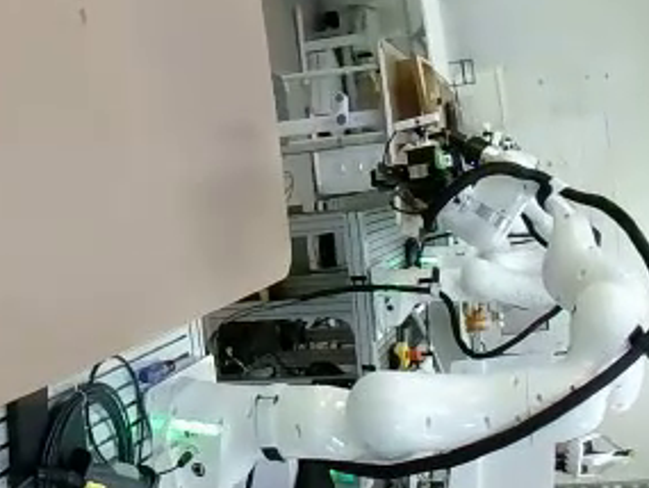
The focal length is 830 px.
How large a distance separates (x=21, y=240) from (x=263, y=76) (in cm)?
69.6

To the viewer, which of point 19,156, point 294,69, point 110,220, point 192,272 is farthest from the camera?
point 294,69

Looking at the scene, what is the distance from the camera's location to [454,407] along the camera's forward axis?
1.07m

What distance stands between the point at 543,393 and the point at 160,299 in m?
0.51

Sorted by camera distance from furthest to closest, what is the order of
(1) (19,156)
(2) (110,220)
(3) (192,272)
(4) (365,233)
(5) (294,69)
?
(5) (294,69) > (4) (365,233) > (3) (192,272) > (2) (110,220) > (1) (19,156)

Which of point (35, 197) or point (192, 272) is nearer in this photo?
point (35, 197)

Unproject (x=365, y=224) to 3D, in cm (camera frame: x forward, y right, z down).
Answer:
(271.0, 13.6, -6.3)

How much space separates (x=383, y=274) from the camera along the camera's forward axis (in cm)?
271.5

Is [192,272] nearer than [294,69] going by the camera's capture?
Yes

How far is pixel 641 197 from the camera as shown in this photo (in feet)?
17.62

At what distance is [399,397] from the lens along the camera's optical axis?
108.7 centimetres

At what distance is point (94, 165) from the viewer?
2.634ft

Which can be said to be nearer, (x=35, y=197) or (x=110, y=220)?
(x=35, y=197)

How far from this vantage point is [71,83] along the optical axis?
2.536ft

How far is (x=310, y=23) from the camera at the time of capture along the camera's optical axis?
463.9cm

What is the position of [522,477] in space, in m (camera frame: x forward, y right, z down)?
(2.612, 0.674, 0.755)

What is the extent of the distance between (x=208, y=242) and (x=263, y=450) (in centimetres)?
35.1

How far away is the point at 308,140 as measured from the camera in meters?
3.19

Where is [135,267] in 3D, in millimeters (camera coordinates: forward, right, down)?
(866, -202, 25)

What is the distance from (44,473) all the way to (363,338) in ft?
6.00

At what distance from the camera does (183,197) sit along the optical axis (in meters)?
0.99

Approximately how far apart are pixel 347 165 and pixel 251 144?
7.699 feet

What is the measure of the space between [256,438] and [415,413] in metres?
0.25
